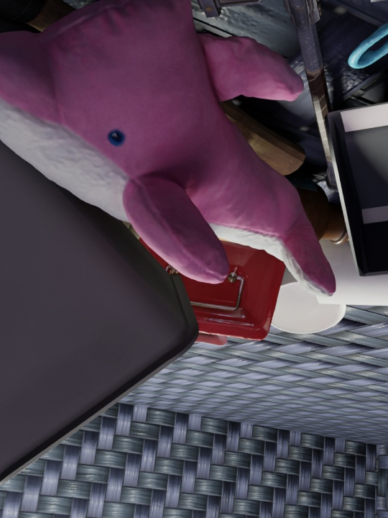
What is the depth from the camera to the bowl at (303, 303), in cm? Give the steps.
Opposite edges: (281, 283), (341, 319)
Actual size across the line of sight ≈ 8.8 cm
Size in the image = √((341 - 281)² + (319 - 283)²) = 70 px
Focal length ≈ 660 px
Distance = focal length · actual size / size in the image = 660 · 8.8 / 70 = 83.0 cm
